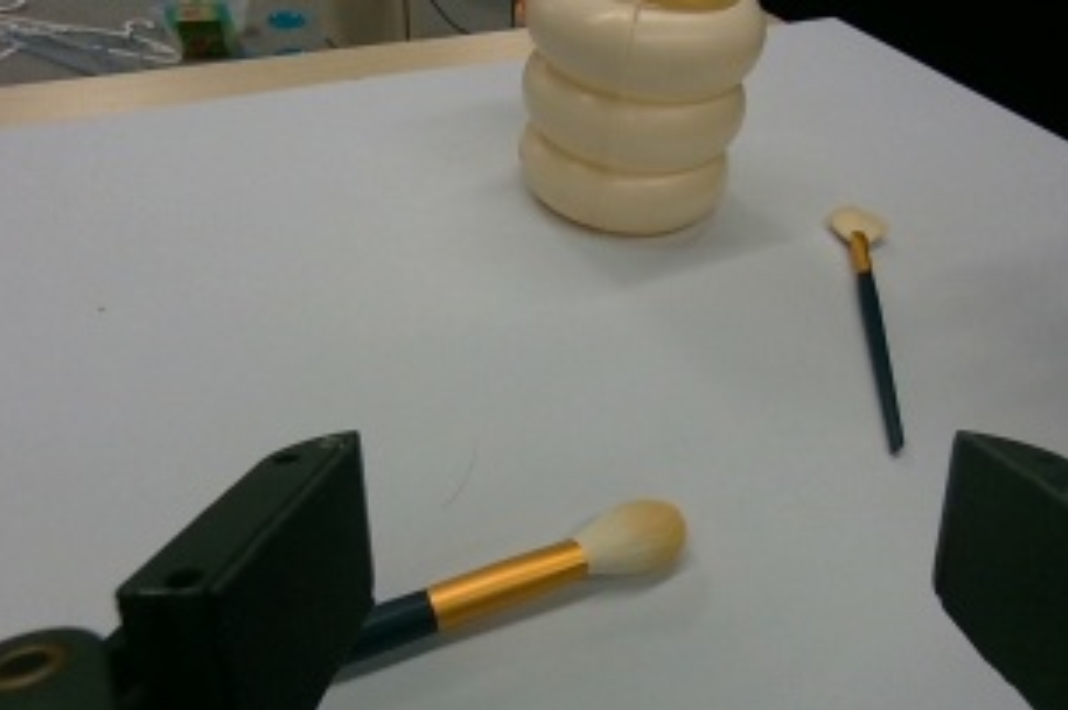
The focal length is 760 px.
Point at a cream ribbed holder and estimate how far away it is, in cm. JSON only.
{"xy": [639, 64], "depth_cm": 29.9}
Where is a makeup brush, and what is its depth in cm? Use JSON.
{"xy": [628, 543], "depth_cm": 22.8}
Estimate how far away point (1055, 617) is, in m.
0.078
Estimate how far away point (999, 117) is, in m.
0.515
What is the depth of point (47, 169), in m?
0.351
